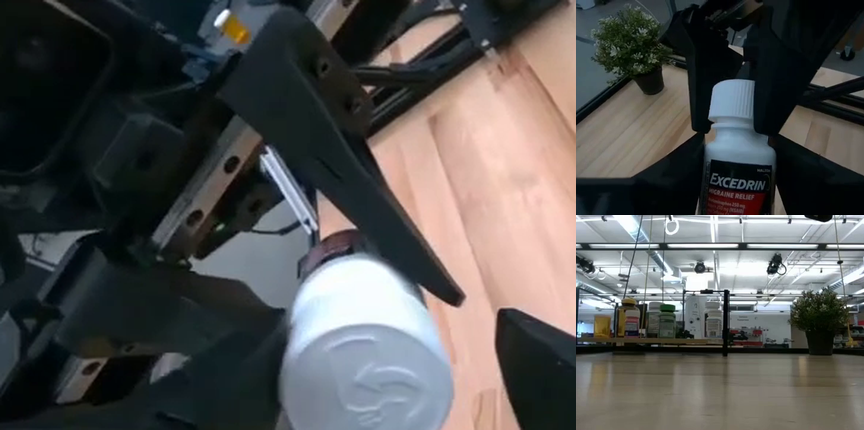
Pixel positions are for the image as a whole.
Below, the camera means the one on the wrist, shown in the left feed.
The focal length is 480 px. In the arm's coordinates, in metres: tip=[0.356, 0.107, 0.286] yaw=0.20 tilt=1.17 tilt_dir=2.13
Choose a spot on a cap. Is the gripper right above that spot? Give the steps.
Cap: at (367, 366)
Spot straight below the gripper: (399, 324)
Gap right in the picture: about 0.005 m, ignoring height (the point only appears left of the landing spot because of the viewpoint)
Gap up in the picture: about -0.018 m
Picture right, in the arm's axes = (cos(yaw), sin(yaw)) = (cos(0.20), sin(0.20)) = (0.980, 0.199)
Picture up, in the arm's axes = (-sin(yaw), cos(yaw)) = (-0.199, 0.980)
Move = gap right * picture right + gap up * picture up = 0.005 * (0.980, 0.199) + (-0.018) * (-0.199, 0.980) = (0.008, -0.017) m
Target = tip + move = (0.356, 0.107) + (0.008, -0.017) = (0.364, 0.090) m
Length of the move = sqrt(0.008^2 + (-0.017)^2) = 0.019 m
Lined up (within 0.02 m)? 0.019 < 0.02, so yes
